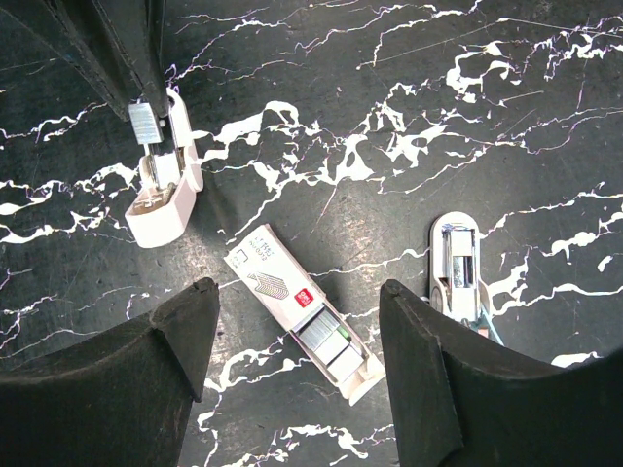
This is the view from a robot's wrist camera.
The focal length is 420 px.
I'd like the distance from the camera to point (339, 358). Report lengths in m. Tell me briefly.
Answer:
Looking through the camera, point (339, 358) is about 0.240 meters away.
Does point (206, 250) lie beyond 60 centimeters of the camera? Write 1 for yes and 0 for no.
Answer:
0
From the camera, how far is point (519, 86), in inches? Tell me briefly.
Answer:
The z-distance from the camera to point (519, 86) is 10.1 inches.
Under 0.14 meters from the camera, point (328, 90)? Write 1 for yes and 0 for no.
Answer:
0
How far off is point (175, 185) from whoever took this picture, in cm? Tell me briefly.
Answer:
Along the camera's viewing axis, point (175, 185) is 23.0 centimeters out.
